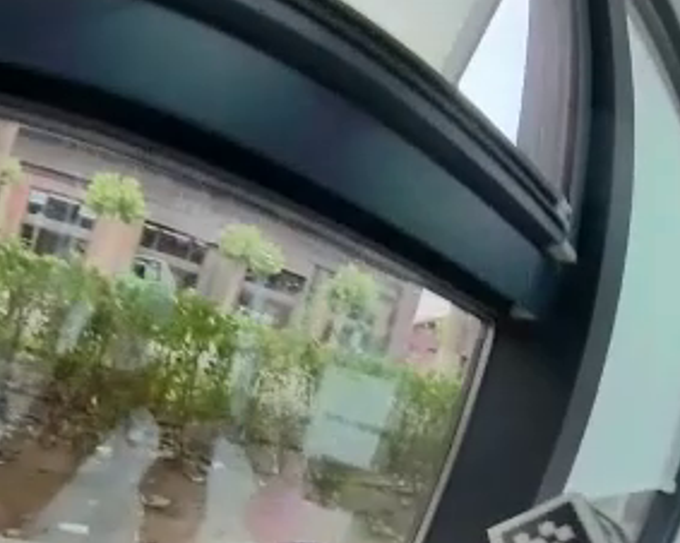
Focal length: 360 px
What's the camera depth reading for the surface at (246, 85)? Reply in plain English.
Close to 0.208 meters.
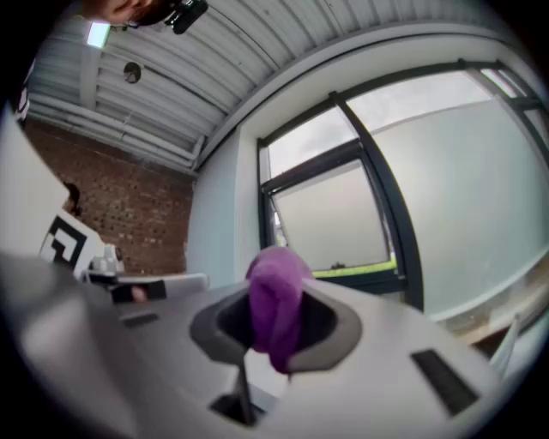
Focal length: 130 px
What's the camera depth reading for the surface at (295, 138)? Reply in plain English.
Close to 1.130 meters.
